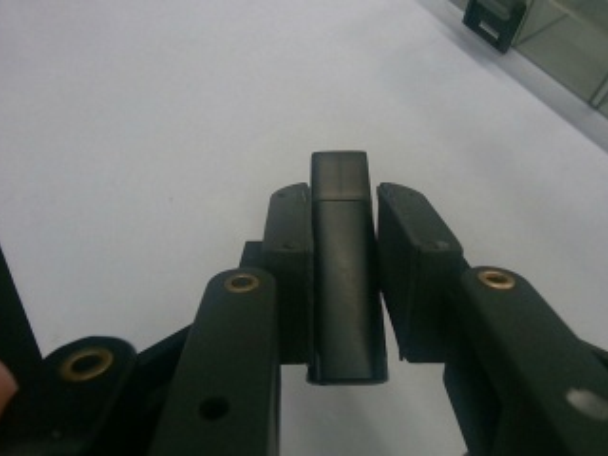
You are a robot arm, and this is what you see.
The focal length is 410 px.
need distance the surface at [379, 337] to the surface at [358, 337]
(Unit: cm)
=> approx. 0.5 centimeters
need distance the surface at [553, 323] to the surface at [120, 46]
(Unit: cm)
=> approx. 23.7 centimeters
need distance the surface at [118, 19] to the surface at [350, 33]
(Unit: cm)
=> approx. 12.9 centimeters
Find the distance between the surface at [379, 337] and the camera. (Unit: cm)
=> approx. 9.5 centimeters
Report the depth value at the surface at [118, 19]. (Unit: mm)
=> approx. 230 millimeters
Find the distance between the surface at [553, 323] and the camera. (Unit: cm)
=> approx. 6.1 centimeters
